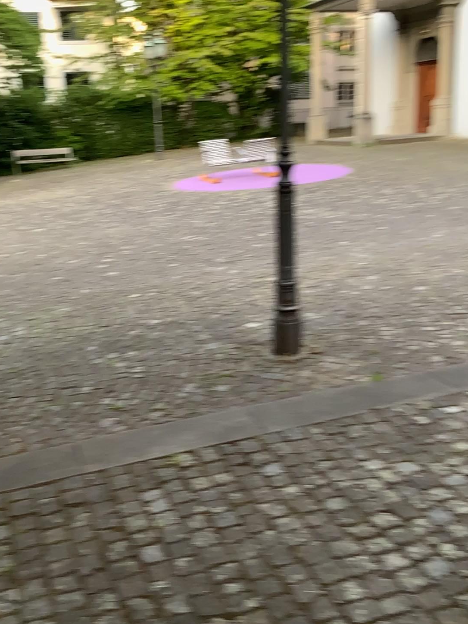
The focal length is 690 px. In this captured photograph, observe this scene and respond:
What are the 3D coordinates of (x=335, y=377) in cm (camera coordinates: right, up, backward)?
(59, -38, -406)

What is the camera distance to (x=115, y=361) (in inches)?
185

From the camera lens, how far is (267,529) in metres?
2.55

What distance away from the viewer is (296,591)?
2224 mm

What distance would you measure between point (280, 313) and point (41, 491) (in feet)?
6.94

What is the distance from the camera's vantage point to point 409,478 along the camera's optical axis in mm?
2826

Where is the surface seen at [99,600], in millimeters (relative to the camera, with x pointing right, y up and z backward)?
(-430, -920, -2239)

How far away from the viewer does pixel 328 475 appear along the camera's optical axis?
2899 millimetres

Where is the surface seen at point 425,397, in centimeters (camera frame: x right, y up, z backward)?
(98, -44, -359)

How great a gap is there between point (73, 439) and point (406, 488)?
175 centimetres

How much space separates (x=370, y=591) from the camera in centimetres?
221

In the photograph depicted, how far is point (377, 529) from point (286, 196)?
238 centimetres

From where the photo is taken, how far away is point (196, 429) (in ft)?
11.3

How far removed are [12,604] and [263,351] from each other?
266cm

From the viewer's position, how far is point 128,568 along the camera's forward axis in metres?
2.39

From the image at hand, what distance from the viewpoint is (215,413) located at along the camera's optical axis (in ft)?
12.1
